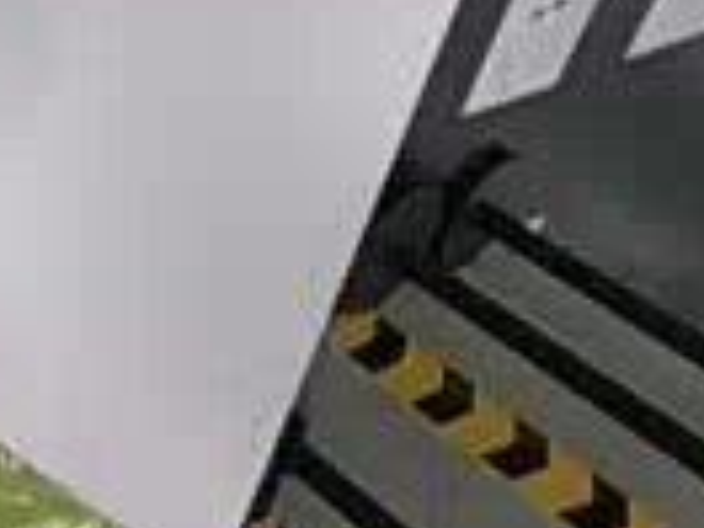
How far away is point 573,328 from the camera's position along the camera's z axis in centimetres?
314.4

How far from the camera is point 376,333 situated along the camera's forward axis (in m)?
2.699

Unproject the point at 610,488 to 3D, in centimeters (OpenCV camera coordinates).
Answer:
(49.4, 45.1, 245.3)

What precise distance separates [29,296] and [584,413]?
2.310 m

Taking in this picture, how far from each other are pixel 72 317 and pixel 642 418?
2.026m

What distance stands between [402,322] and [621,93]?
985 millimetres

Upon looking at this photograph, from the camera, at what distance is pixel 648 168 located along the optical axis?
3.945 metres

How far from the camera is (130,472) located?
550mm

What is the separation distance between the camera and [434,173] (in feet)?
8.757

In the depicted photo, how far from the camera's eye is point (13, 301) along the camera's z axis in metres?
0.399

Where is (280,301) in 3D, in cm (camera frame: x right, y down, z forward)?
(-3.6, 1.8, 56.9)

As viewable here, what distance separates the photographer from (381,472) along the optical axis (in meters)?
2.746

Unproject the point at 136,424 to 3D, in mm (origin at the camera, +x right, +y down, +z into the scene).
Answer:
(-99, 73, 524)

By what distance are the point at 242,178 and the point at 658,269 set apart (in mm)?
4640

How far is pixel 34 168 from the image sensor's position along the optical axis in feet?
1.211

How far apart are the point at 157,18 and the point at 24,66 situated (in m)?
0.055

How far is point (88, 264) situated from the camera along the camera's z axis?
42.5 centimetres
